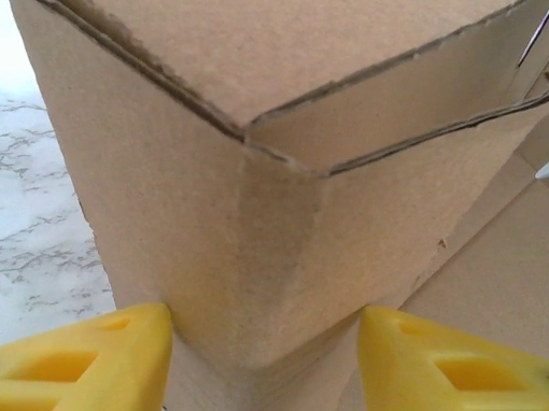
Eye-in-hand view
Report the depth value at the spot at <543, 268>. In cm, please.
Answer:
About 25.2 centimeters from the camera.
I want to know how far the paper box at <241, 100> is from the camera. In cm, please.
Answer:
Looks like 4.7 centimeters.
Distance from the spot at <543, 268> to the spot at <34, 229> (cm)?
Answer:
They're about 27.9 centimeters apart.
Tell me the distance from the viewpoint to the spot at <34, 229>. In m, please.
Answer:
Close to 0.195 meters.
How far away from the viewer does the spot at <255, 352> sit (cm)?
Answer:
Approximately 7.9 centimeters.
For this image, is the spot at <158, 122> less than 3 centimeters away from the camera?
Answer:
No.
